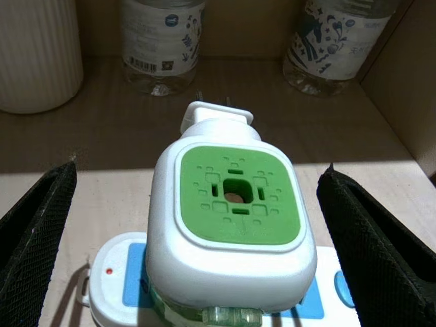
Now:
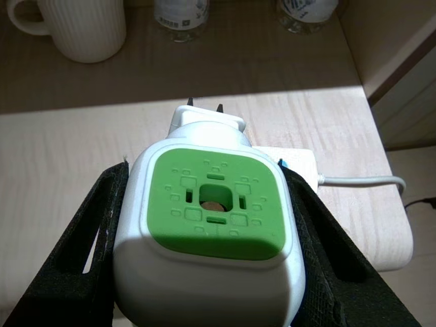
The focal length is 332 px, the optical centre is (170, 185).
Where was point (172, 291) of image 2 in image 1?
moved
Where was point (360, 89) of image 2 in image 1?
[416, 165]
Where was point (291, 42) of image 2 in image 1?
[307, 106]
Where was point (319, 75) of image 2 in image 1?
[354, 146]
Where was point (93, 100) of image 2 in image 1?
[16, 164]
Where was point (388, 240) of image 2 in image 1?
out of view
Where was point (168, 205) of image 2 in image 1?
moved
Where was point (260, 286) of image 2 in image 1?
on the gripper
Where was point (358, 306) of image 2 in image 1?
on the gripper
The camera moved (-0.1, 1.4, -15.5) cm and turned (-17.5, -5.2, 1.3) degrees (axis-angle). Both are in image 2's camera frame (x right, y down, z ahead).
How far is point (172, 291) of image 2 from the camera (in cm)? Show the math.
Match in image 1: it moved, so can't triangulate
Depth: about 7.2 cm
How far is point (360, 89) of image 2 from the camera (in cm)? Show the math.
Match in image 1: (416, 165)
Lens distortion: small
With the camera's turn undone = (416, 165) rotated by (17.5, 5.2, -1.3) degrees = (486, 45)
Disparity in x = 486 - 360 = 126 px
Pixels from centre = 486 - 170 = 316 px
Depth = (focal length * move right - pixels from centre * move ahead) / disparity = (332 * (-0.1) - 316 * (-15.5)) / 126 = (-33.2 - (-4898)) / 126 = 4864.8 / 126 = 38.6 cm
